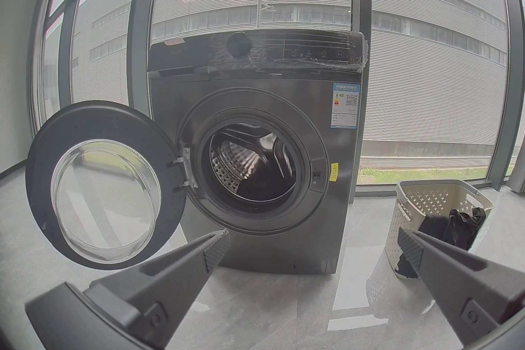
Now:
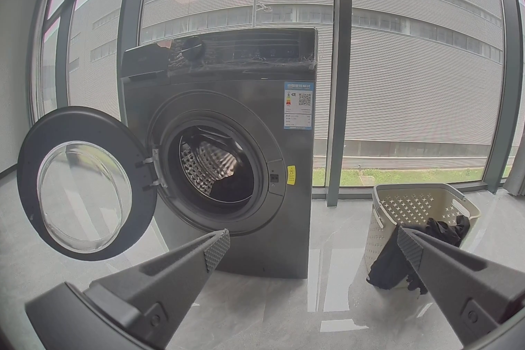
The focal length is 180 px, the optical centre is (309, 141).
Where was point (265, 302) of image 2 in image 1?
[297, 299]
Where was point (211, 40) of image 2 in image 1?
[257, 37]
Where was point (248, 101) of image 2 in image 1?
[296, 100]
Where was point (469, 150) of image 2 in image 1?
[470, 150]
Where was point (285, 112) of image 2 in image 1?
[333, 112]
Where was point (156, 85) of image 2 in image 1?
[191, 80]
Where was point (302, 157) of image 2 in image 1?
[345, 155]
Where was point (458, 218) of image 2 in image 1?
[474, 210]
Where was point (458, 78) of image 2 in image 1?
[466, 80]
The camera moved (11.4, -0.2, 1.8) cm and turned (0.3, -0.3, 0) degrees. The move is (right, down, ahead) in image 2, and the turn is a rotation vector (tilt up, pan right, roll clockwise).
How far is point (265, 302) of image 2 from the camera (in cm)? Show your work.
In image 1: (297, 299)
Lens distortion: too large to triangulate
Depth by eye ~ 49.5 cm
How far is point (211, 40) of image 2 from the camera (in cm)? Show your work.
In image 1: (257, 37)
Lens distortion: too large to triangulate
Depth by eye ~ 36.0 cm
